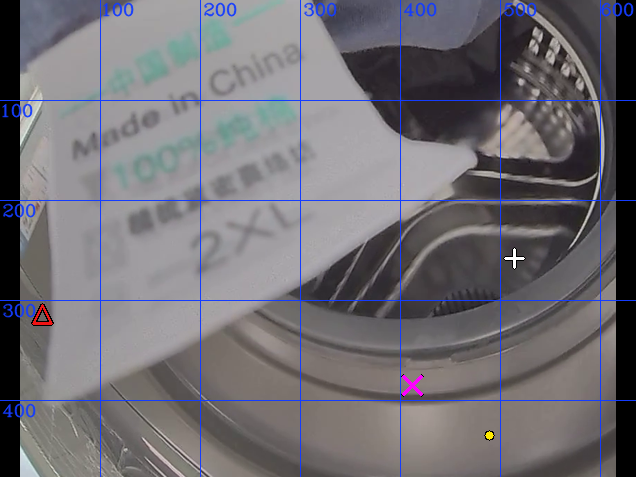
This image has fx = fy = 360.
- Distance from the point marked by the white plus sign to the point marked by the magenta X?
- Roughly 31.5 cm.
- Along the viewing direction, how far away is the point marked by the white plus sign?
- Roughly 41.4 cm.
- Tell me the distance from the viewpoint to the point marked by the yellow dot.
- Roughly 15.4 cm.
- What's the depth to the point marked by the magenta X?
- Roughly 16.8 cm.
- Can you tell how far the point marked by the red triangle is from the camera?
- Roughly 24.3 cm.
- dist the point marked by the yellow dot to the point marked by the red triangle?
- Roughly 30.3 cm.
